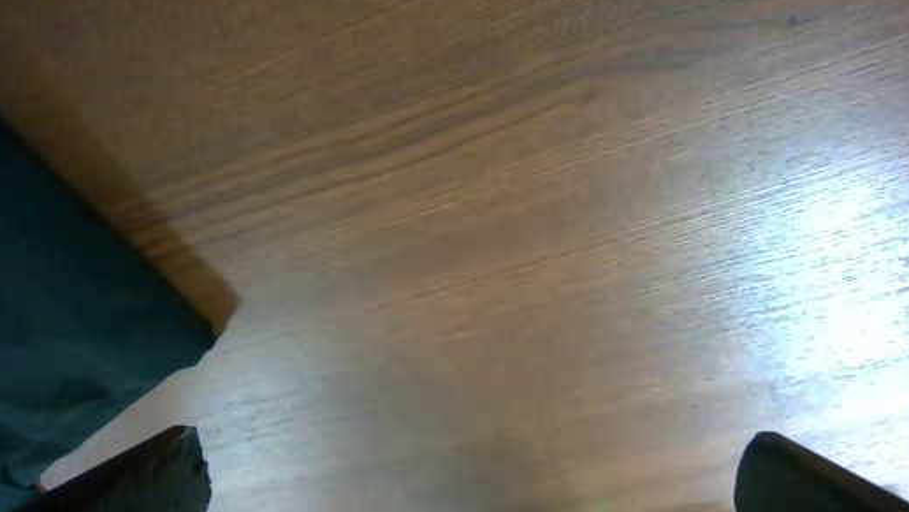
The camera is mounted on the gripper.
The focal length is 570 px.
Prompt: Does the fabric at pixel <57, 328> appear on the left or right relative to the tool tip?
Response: Left

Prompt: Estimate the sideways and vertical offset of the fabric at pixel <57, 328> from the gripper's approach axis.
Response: 0.234 m to the left, 0.100 m down

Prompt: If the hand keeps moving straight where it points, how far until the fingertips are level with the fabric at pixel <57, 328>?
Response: Approximately 0.197 m

